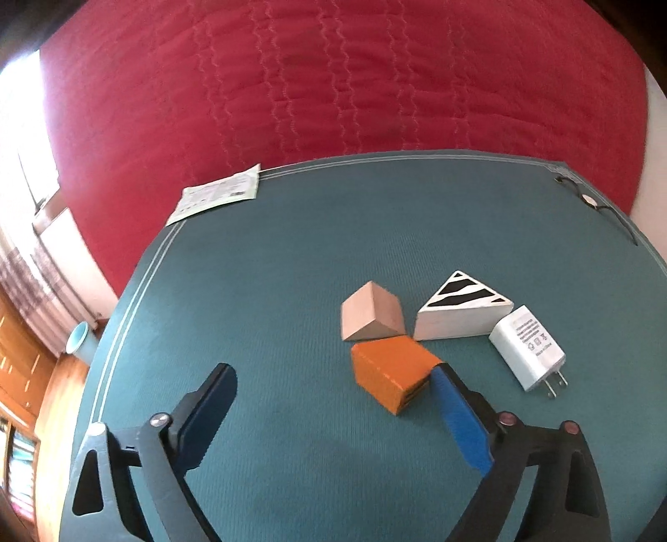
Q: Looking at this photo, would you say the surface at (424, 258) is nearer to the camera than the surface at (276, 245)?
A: Yes.
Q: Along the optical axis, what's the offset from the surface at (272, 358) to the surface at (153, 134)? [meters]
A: Roughly 0.158 m.
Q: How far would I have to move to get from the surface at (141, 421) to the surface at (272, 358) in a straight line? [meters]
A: It comes to 0.113 m.
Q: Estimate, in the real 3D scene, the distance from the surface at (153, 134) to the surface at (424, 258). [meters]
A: Close to 0.493 m.
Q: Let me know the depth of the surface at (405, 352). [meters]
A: Depth: 0.115 m.
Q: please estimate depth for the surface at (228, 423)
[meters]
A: 0.127 m.
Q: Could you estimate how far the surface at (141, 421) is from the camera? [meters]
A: Maybe 0.127 m.
